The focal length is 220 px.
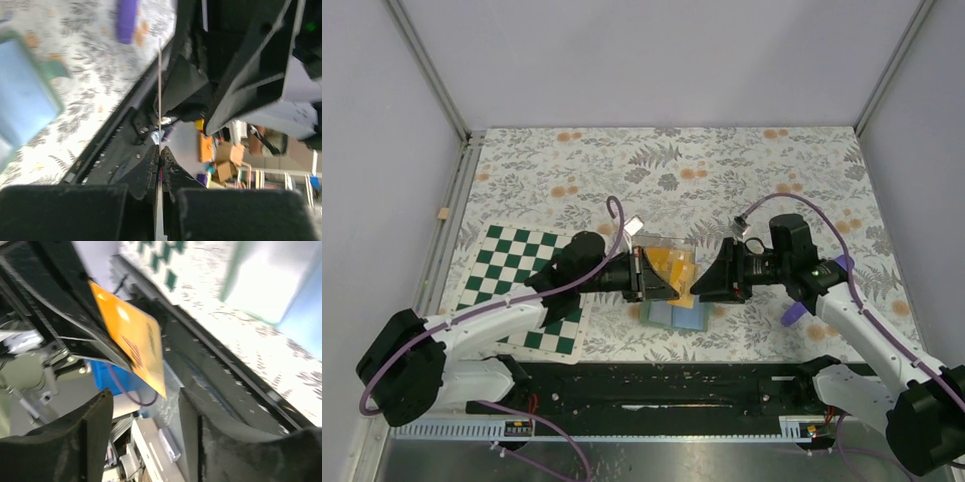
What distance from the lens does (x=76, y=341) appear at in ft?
0.642

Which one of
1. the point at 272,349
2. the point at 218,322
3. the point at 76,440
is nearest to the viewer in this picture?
the point at 76,440

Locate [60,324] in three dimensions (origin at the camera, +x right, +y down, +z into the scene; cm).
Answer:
(-8.6, -3.2, 18.2)

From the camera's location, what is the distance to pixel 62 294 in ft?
0.526

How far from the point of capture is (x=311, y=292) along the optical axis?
0.704 ft

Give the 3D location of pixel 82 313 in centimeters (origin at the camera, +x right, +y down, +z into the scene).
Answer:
(-6.0, -3.6, 16.3)

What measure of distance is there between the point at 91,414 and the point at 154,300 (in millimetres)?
444

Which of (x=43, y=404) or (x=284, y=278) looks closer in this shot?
(x=284, y=278)

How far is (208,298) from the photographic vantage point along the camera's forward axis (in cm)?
34.5

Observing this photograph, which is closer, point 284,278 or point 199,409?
point 199,409

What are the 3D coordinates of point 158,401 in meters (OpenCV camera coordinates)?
(-0.008, 0.116, 0.633)

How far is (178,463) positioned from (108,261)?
681 millimetres

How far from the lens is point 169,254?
414 millimetres

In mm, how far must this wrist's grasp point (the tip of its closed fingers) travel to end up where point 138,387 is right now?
642

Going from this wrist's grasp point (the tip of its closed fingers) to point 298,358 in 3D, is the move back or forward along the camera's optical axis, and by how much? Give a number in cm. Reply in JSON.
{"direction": "forward", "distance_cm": 9.3}

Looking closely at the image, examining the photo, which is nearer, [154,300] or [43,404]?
[154,300]

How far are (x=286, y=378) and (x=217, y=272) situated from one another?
17.0 centimetres

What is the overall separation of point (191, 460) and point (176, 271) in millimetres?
362

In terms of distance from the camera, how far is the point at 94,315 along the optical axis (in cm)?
16.5

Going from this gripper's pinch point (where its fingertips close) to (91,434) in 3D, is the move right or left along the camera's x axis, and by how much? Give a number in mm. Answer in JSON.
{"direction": "left", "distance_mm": 21}

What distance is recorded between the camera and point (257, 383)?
30.0 cm

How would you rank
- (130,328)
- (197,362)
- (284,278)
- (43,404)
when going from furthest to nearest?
(43,404)
(197,362)
(284,278)
(130,328)

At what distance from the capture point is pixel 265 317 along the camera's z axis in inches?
10.44

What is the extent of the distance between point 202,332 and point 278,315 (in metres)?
0.143

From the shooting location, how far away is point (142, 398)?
77.8cm

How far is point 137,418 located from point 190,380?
481mm

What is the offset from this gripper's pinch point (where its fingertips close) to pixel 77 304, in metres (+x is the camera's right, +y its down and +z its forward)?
(-0.054, -0.063, 0.014)
